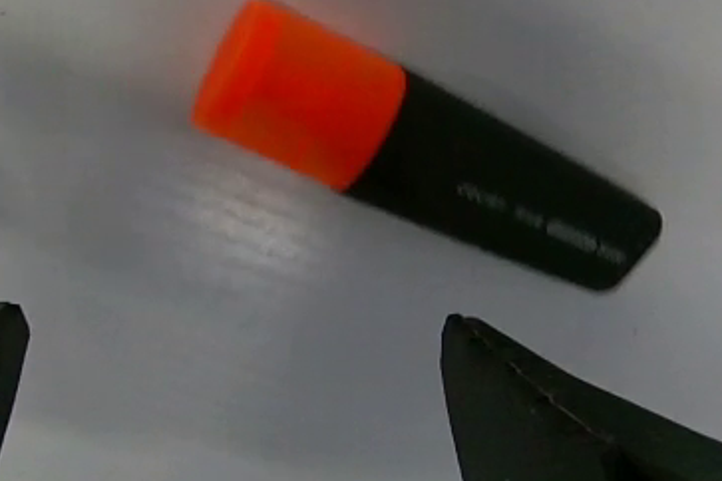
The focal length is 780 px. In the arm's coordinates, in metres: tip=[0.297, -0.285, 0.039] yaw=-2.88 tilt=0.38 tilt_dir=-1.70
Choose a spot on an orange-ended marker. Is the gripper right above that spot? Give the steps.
Orange-ended marker: at (291, 92)
Spot straight below the gripper: (213, 254)
Error right in the image ≈ 0.013 m
Error up in the image ≈ 0.043 m
Image right, in the arm's axes = (cos(yaw), sin(yaw)) = (cos(-2.88), sin(-2.88)) = (-0.966, -0.259)
Image up, in the arm's axes = (-sin(yaw), cos(yaw)) = (0.259, -0.966)
Move = error right × image right + error up × image up = 0.013 × (-0.966, -0.259) + 0.043 × (0.259, -0.966) = (-0.001, -0.045) m
Target = tip + move = (0.297, -0.285) + (-0.001, -0.045) = (0.296, -0.330) m
Distance to move = √((-0.001)² + (-0.045)²) = 0.045 m
Lined up (within 0.02 m)? 0.045 ≥ 0.02, so no
